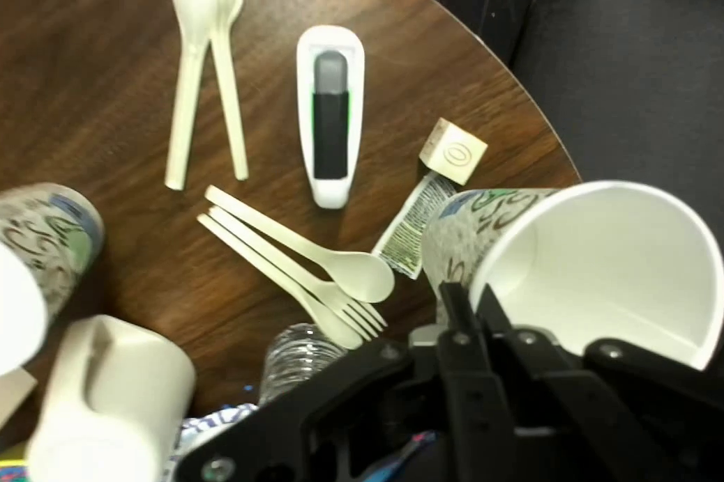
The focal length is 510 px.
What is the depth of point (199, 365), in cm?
40.5
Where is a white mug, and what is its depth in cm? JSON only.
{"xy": [151, 370], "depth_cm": 35.5}
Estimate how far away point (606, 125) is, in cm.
106.1
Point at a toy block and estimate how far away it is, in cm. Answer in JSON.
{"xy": [454, 152], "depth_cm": 32.9}
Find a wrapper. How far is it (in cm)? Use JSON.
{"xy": [410, 233], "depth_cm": 36.9}
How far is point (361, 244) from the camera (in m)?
0.38
